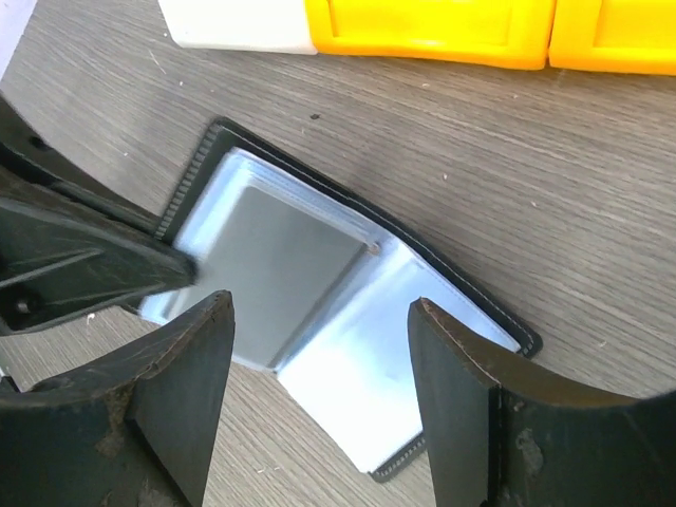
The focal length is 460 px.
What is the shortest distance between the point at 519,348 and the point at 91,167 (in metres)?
0.359

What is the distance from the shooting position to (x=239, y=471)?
0.256 meters

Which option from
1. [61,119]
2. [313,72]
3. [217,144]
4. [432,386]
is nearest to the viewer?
[432,386]

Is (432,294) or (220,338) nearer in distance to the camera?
(220,338)

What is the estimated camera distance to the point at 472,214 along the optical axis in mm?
220

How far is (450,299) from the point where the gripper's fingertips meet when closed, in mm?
56

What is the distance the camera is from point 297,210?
0.168 metres

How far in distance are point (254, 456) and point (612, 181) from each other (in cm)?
22.6

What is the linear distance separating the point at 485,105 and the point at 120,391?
0.697 feet

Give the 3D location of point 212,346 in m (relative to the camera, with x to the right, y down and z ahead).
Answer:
(-0.033, 0.025, 0.121)

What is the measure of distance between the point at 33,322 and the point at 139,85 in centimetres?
25.1

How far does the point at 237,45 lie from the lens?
28.0 centimetres

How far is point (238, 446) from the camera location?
0.259 meters

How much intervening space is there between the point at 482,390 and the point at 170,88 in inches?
13.56

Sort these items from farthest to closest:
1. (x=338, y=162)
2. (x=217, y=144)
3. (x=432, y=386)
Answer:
(x=338, y=162) > (x=217, y=144) > (x=432, y=386)

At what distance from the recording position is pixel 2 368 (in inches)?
15.36

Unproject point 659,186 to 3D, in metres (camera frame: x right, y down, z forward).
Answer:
(0.131, -0.027, 0.186)

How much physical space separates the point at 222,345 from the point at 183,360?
1.47 inches

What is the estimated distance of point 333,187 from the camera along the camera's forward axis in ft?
0.569

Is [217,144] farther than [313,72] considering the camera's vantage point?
No

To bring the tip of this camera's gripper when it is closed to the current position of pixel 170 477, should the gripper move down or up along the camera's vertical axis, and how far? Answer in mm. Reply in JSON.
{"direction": "down", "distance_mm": 27}

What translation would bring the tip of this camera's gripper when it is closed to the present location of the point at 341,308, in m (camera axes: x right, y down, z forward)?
(0.008, 0.006, 0.041)

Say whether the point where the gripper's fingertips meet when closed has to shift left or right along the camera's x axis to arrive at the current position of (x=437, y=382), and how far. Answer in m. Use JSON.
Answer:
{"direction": "right", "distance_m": 0.030}

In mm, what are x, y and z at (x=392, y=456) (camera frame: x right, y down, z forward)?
(23, 86, 194)

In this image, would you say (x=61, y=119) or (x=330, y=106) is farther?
(x=61, y=119)

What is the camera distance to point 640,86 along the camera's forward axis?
0.196 meters

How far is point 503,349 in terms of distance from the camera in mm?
99
